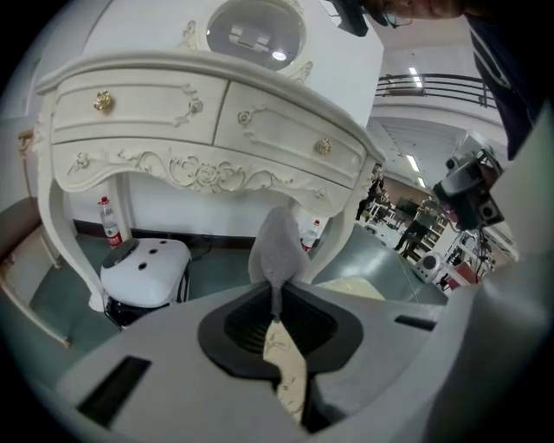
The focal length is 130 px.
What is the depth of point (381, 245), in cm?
183.0
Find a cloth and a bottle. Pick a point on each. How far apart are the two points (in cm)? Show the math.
Cloth: at (278, 259), depth ≈ 10.8 cm
Bottle: at (308, 239), depth ≈ 94.0 cm
Gap across the image ≈ 25.6 cm
Depth gap = 94.0 - 10.8 = 83.2 cm
Straight-line distance = √(gap across the image² + depth gap²) = √(25.6² + 83.2²) = 87.0 cm
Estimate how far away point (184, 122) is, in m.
0.157
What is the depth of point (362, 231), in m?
2.160
